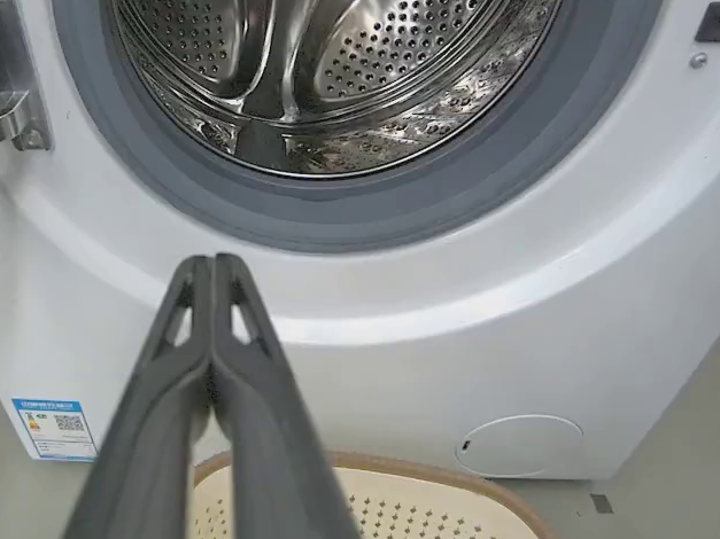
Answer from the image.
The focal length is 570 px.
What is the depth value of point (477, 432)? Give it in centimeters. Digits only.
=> 56.7
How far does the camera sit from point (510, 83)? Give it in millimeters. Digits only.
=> 423
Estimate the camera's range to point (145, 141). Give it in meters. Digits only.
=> 0.350
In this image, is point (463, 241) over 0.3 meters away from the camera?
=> Yep.
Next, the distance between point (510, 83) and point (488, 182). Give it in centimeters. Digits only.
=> 7.9
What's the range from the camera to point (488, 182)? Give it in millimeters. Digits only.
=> 403
